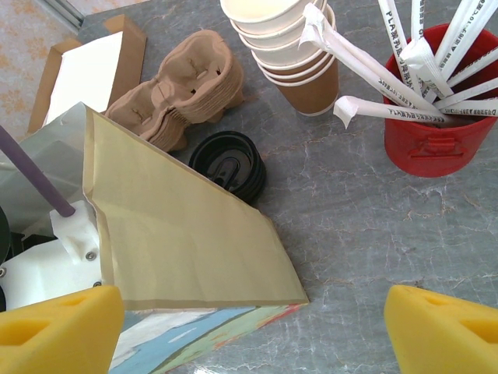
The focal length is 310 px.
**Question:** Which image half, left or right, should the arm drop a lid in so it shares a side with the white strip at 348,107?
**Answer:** Right.

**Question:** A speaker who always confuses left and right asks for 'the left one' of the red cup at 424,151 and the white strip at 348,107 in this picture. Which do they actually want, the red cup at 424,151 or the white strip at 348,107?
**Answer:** The red cup.

